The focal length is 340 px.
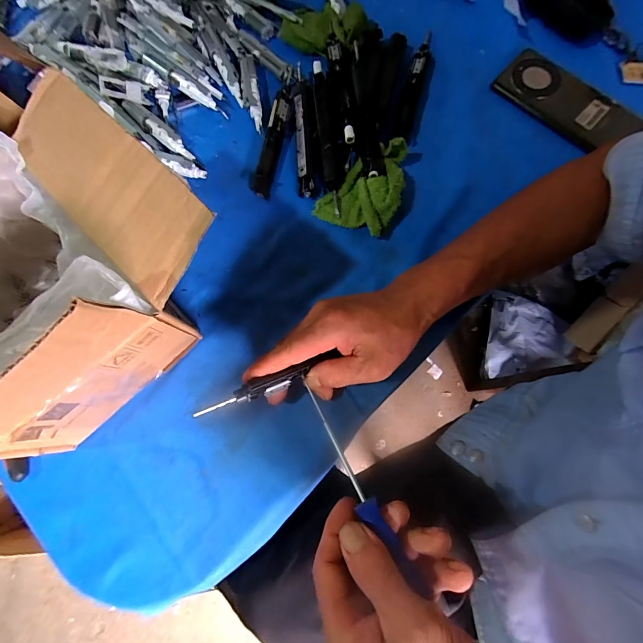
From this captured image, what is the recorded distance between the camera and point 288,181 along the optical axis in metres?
0.375

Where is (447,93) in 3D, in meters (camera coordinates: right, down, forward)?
(0.147, -0.266, 0.394)

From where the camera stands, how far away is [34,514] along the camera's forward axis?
296 millimetres

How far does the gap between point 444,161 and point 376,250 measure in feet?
0.441

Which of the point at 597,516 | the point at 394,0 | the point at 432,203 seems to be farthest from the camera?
the point at 394,0

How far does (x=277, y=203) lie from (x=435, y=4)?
1.118 feet

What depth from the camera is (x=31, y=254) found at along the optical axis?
0.326 metres

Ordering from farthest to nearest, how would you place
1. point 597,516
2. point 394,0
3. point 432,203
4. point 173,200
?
point 394,0
point 432,203
point 597,516
point 173,200

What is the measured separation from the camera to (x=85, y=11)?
429 mm

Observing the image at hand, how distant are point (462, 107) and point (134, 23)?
38.7cm

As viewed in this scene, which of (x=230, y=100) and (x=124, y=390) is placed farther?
(x=230, y=100)

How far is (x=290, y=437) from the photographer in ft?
1.050

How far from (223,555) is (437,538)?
187 millimetres

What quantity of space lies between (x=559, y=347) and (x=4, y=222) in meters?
1.156

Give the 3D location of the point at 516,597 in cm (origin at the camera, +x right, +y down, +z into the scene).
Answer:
(16.4, 23.2, 28.4)

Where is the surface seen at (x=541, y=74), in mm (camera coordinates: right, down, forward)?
(254, -286, 390)

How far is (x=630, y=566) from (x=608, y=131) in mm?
416

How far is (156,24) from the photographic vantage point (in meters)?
0.380

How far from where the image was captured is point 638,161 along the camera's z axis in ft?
0.868

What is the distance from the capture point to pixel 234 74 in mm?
396

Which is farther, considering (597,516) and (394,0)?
(394,0)

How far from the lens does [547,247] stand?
0.299m

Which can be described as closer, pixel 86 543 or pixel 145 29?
pixel 86 543
